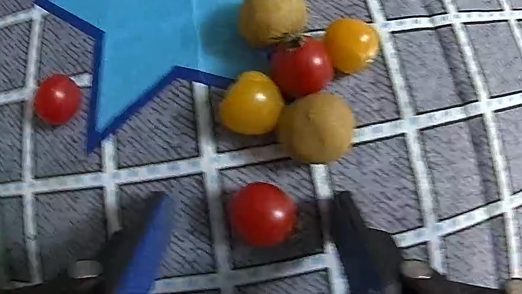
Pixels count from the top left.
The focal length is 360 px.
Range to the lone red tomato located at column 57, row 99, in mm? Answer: It's about 128 mm away.
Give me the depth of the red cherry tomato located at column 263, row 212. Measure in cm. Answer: Estimated at 11.1 cm.
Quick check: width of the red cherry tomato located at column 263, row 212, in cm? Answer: Around 2.3 cm across.
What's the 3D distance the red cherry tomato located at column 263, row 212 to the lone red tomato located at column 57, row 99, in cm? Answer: Just about 8.9 cm.
